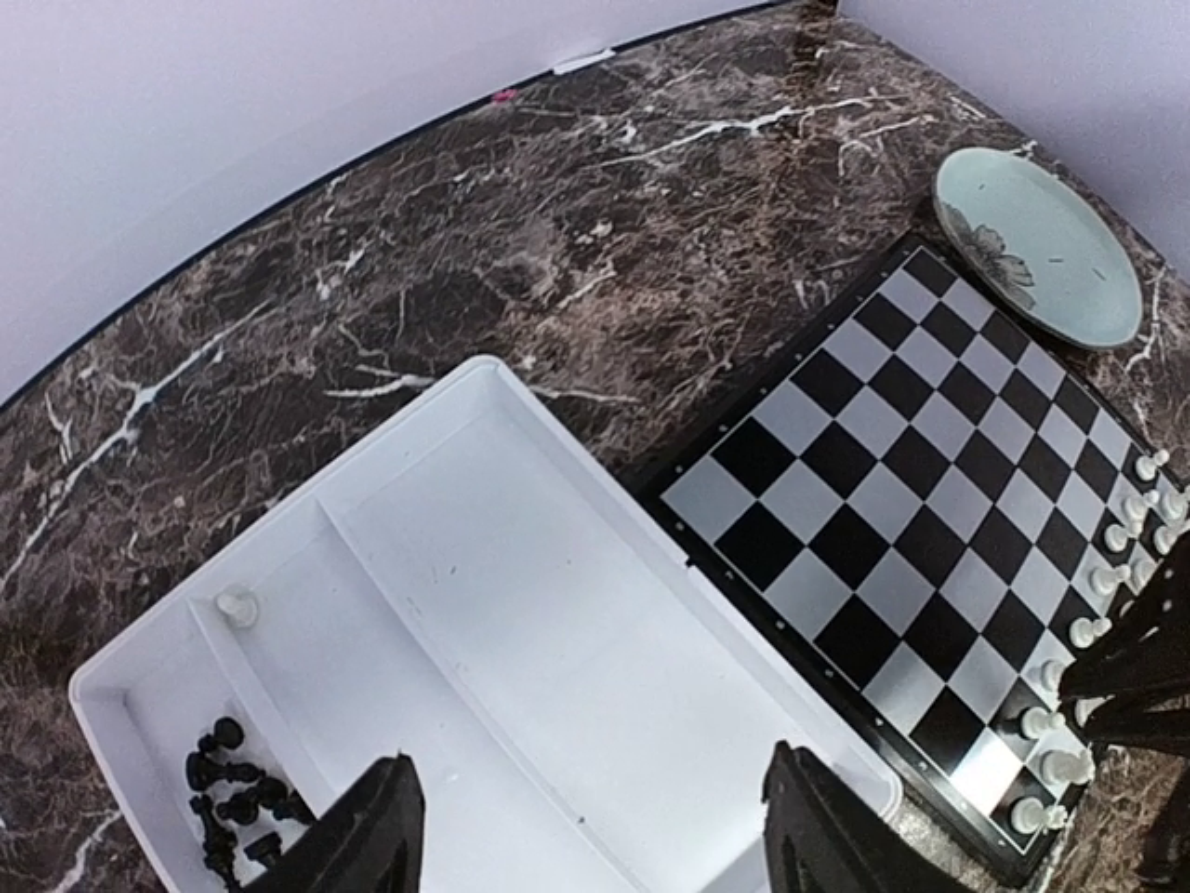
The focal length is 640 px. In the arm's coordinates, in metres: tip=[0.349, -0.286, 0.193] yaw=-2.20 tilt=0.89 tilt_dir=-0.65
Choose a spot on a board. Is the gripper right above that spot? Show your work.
Board: at (902, 501)
Going straight down, the gripper lands at: (582, 766)
Offset right in the image ≈ 0.159 m
Offset up in the image ≈ 0.112 m
Image right, in the arm's axes = (cos(yaw), sin(yaw)) = (cos(-2.20), sin(-2.20)) = (-0.589, -0.808)
Image up, in the arm's axes = (-sin(yaw), cos(yaw)) = (0.808, -0.589)
Move = offset right · image right + offset up · image up = 0.159 · (-0.589, -0.808) + 0.112 · (0.808, -0.589) = (-0.003, -0.194) m
New position = tip + move = (0.349, -0.286) + (-0.003, -0.194) = (0.346, -0.480) m
Distance to move = √((-0.003)² + (-0.194)²) = 0.194 m
Lined up (within 0.02 m)? 0.194 ≥ 0.02, so no
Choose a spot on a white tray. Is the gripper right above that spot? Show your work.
White tray: at (476, 609)
Going straight down, the gripper lands at: (582, 766)
Offset right in the image ≈ -0.046 m
Offset up in the image ≈ 0.070 m
Image right, in the arm's axes = (cos(yaw), sin(yaw)) = (cos(-2.20), sin(-2.20)) = (-0.589, -0.808)
Image up, in the arm's axes = (-sin(yaw), cos(yaw)) = (0.808, -0.589)
Move = offset right · image right + offset up · image up = -0.046 · (-0.589, -0.808) + 0.070 · (0.808, -0.589) = (0.084, -0.004) m
New position = tip + move = (0.349, -0.286) + (0.084, -0.004) = (0.433, -0.290) m
Distance to move = √(0.084² + (-0.004)²) = 0.084 m
Lined up (within 0.02 m)? 0.084 ≥ 0.02, so no
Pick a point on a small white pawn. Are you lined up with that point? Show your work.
Small white pawn: at (1038, 720)
Going straight down, the gripper lands at: (582, 766)
Offset right in the image ≈ 0.220 m
Offset up in the image ≈ -0.007 m, ignoring height (the point only appears above the landing spot because of the viewpoint)
Image right, in the arm's axes = (cos(yaw), sin(yaw)) = (cos(-2.20), sin(-2.20)) = (-0.589, -0.808)
Image up, in the arm's axes = (-sin(yaw), cos(yaw)) = (0.808, -0.589)
Move = offset right · image right + offset up · image up = 0.220 · (-0.589, -0.808) + (-0.007) · (0.808, -0.589) = (-0.135, -0.174) m
New position = tip + move = (0.349, -0.286) + (-0.135, -0.174) = (0.214, -0.460) m
Distance to move = √((-0.135)² + (-0.174)²) = 0.220 m
Lined up (within 0.02 m)? 0.220 ≥ 0.02, so no
